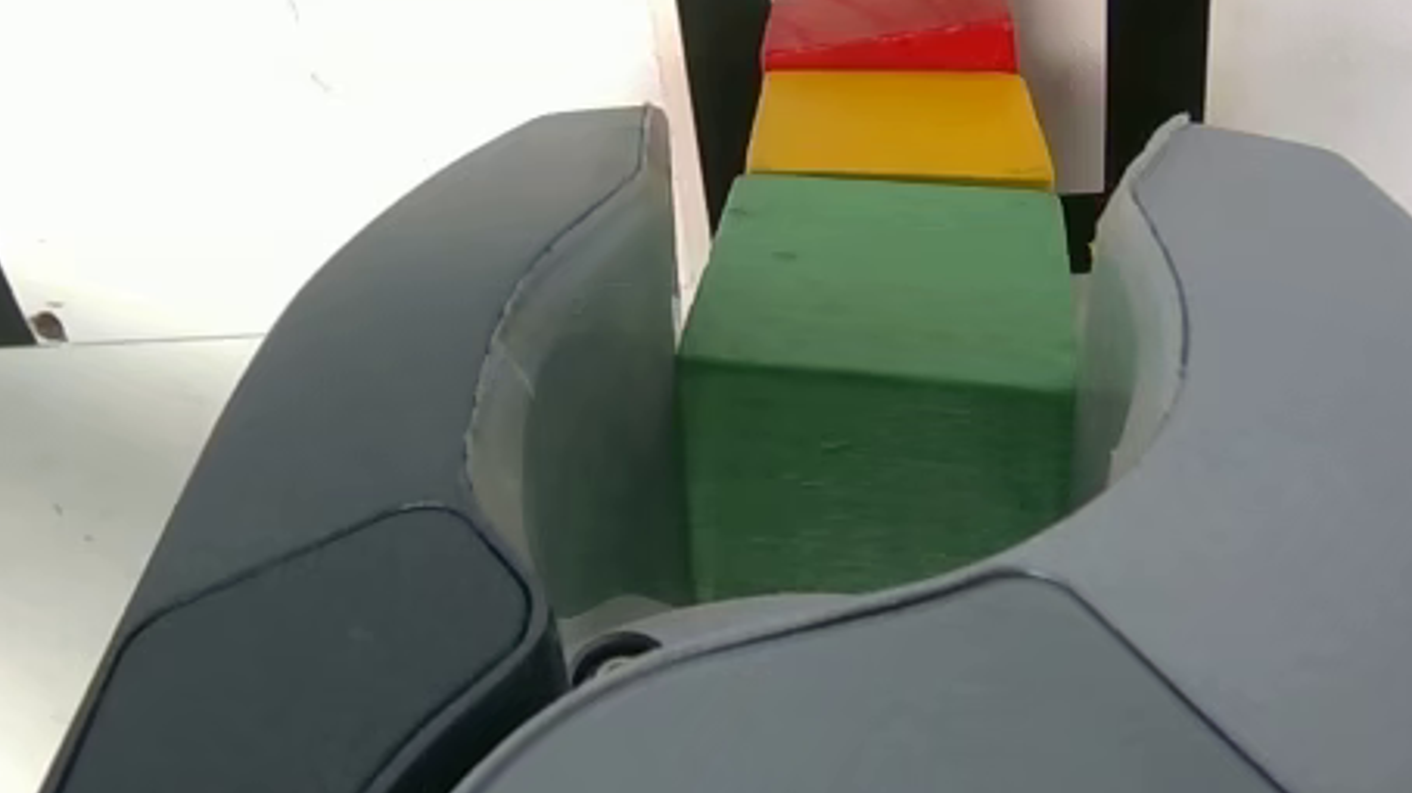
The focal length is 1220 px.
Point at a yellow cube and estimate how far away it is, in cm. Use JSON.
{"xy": [828, 122], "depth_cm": 17.6}
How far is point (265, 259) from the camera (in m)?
0.274
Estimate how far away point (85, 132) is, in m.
0.265
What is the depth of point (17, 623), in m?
0.344
